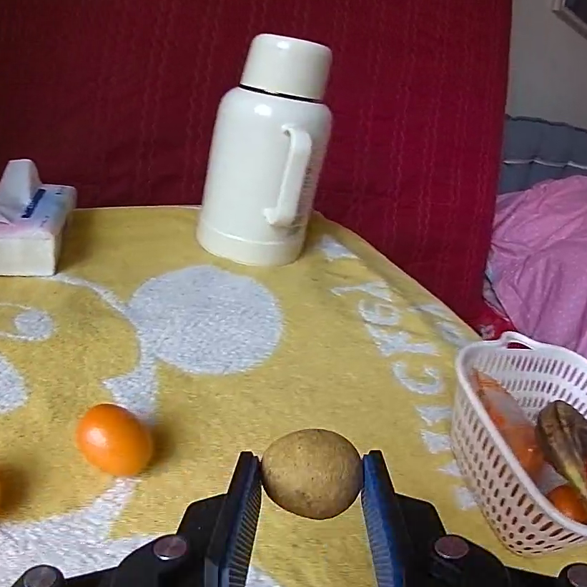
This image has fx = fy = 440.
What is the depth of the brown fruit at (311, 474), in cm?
12.4
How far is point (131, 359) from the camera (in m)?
0.300
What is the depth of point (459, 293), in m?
1.262
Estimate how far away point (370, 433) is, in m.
0.301
